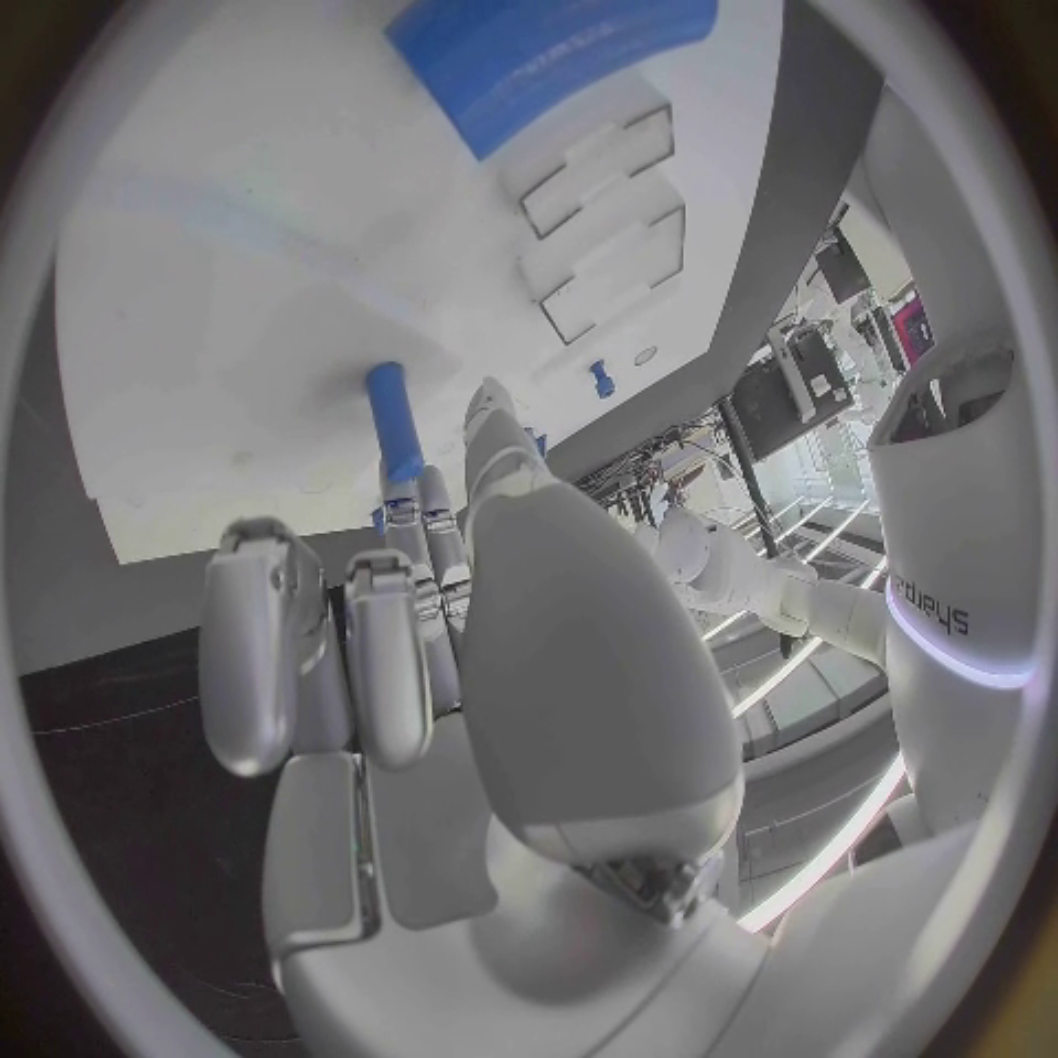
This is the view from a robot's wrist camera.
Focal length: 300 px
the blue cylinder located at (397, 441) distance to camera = 11 cm
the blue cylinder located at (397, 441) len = 4 cm
